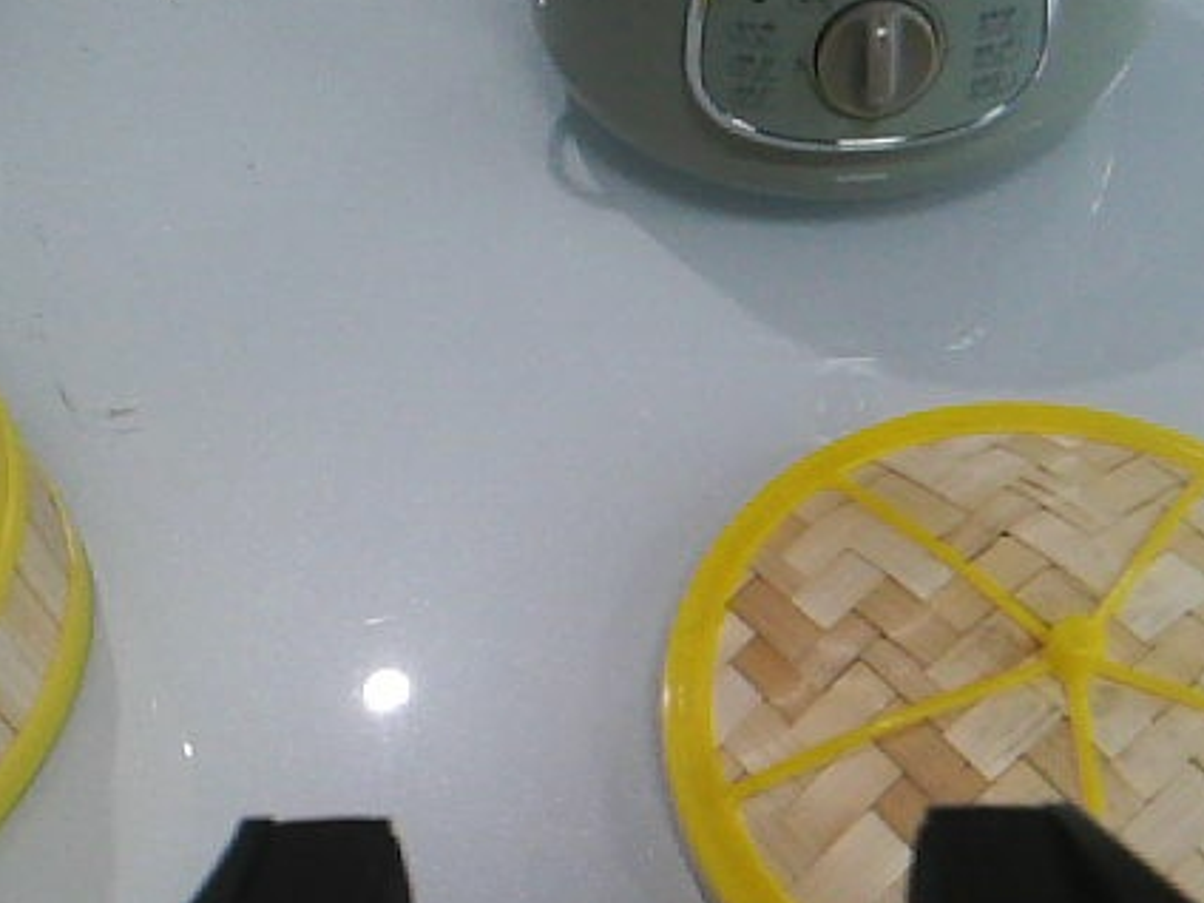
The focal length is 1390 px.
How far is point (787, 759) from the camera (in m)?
0.383
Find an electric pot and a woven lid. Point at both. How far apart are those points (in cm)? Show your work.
Electric pot: pixel (799, 44), depth ≈ 46.0 cm
Woven lid: pixel (983, 600), depth ≈ 39.6 cm
Gap across the image ≈ 18.5 cm
Depth gap = 46.0 − 39.6 = 6.4 cm
Distance = √(gap across the image² + depth gap²) = √(18.5² + 6.4²) = 19.6 cm
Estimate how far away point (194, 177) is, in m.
0.579
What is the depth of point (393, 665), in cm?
43.5
